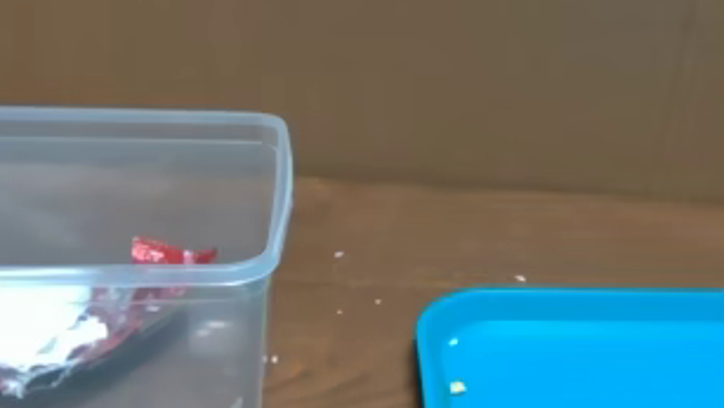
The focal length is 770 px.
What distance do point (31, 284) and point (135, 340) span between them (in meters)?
0.045

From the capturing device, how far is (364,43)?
22.49 inches

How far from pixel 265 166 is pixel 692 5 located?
333 mm

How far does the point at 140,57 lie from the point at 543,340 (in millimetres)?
362

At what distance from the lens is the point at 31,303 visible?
30.1cm

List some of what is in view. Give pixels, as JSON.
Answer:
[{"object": "red wrapper", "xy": [159, 258]}]

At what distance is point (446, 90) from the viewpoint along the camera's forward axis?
0.582 m

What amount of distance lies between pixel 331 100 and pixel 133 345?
0.318 meters

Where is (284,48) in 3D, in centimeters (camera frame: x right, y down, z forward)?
(-5.5, -11.2, 57.7)

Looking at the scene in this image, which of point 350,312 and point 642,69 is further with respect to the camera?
point 642,69

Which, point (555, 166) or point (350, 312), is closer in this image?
point (350, 312)

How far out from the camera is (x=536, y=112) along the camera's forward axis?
0.584m

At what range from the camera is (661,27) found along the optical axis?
0.552m

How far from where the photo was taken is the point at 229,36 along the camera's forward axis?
22.66 inches

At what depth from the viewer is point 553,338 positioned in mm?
419

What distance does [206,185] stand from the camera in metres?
0.438

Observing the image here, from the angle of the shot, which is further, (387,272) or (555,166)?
(555,166)

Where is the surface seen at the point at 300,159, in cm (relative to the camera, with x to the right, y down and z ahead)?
(-4.7, -3.4, 61.2)
